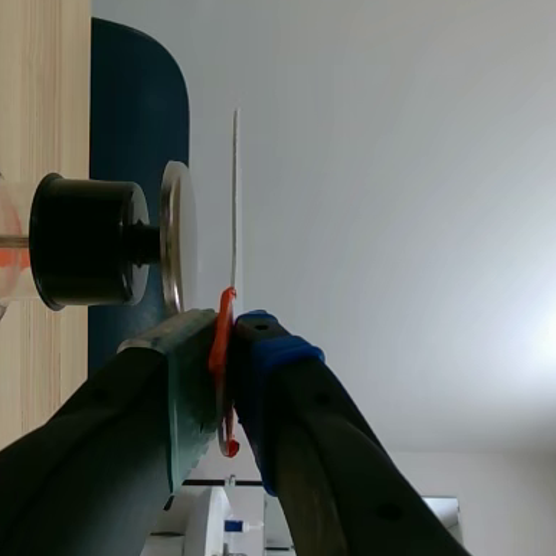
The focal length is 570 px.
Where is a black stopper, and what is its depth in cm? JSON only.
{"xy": [94, 245], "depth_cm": 14.8}
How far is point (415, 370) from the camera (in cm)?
186.1
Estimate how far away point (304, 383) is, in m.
0.097
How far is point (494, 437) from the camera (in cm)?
234.5
